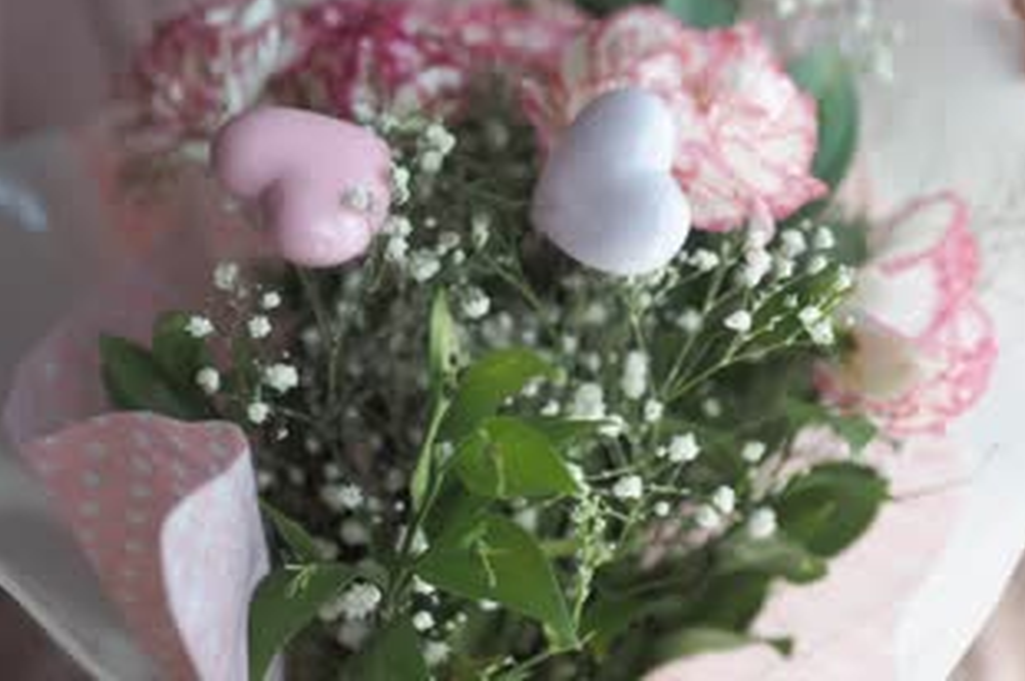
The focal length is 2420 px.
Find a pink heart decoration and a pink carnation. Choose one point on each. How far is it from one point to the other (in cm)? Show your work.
Pink heart decoration: pixel (309, 180), depth ≈ 51.6 cm
Pink carnation: pixel (705, 110), depth ≈ 54.1 cm
Offset across the image ≈ 8.7 cm
Depth offset = 54.1 − 51.6 = 2.5 cm
Straight-line distance = √(offset across the image² + depth offset²) = √(8.7² + 2.5²) = 9.1 cm
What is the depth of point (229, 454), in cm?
50.3
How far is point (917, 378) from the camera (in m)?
0.578
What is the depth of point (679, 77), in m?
0.549
